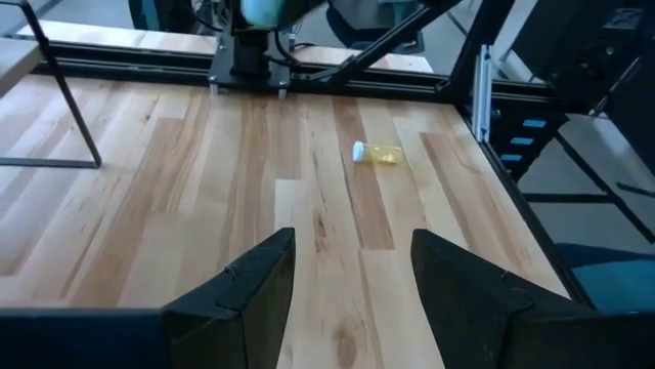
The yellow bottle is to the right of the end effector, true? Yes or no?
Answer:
yes
